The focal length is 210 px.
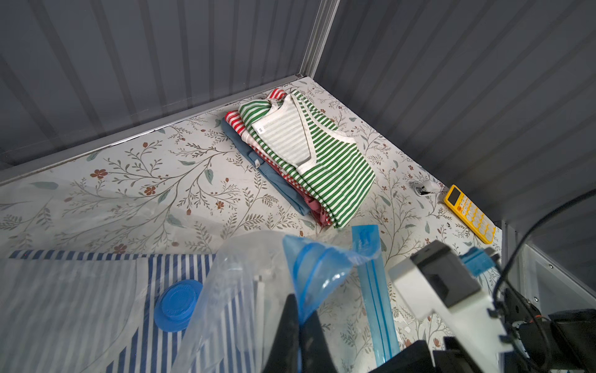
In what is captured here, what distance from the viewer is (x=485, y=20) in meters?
0.434

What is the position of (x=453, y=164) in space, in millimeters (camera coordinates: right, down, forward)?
(440, -55, 591)

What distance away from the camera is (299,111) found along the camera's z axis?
1.396 ft

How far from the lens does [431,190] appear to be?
51.1 centimetres

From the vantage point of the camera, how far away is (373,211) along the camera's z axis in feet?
1.475

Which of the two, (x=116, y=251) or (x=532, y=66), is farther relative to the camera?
(x=532, y=66)

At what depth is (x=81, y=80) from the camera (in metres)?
0.303

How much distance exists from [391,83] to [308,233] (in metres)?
0.485

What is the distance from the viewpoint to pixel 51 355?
0.672 feet

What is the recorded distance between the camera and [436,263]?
12.8cm

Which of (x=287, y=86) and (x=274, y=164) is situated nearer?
(x=274, y=164)

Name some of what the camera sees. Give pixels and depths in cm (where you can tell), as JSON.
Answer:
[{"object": "bright blue zip strip", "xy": [376, 291]}, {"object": "round blue valve cap", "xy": [178, 305], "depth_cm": 24.3}]

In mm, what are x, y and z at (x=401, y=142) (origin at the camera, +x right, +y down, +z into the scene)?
(322, -124, 652)

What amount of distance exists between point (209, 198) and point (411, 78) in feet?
1.889

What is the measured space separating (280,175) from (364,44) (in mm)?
463

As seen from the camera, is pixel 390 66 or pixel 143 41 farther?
pixel 390 66

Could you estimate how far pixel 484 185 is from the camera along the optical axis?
0.566 metres

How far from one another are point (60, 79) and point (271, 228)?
13.91 inches
